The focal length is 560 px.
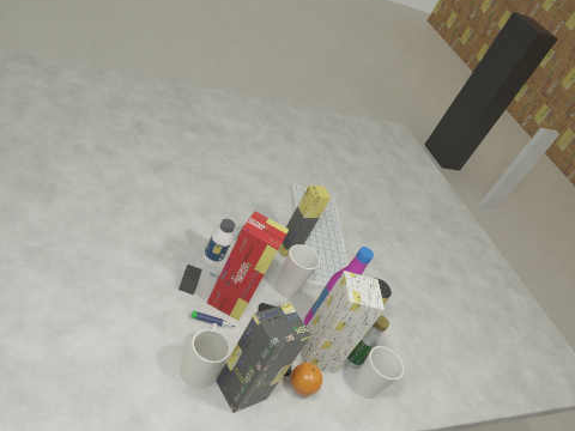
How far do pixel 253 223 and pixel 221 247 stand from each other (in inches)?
7.10

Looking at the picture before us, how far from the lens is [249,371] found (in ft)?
2.986

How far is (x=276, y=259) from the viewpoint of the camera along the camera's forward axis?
1.299m

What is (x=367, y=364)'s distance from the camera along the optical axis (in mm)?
1070

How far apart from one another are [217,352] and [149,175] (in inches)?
20.72

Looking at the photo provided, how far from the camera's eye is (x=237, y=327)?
3.634 ft

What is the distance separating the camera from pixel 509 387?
129.3 cm

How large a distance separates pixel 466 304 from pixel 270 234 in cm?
70.3

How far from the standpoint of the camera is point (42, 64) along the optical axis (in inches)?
59.14

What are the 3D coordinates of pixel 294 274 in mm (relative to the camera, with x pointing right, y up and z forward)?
(14, -124, 1166)

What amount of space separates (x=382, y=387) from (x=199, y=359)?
14.53 inches

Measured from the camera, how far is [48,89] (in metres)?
1.431

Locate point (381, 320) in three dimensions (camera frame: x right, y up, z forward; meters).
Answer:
(0.184, -0.205, 1.087)

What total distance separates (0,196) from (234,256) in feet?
1.624

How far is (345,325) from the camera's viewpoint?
101.7cm

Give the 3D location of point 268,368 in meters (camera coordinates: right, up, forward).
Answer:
(-0.030, -0.246, 0.897)

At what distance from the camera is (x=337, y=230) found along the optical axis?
4.745 feet

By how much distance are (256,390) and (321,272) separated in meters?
0.413
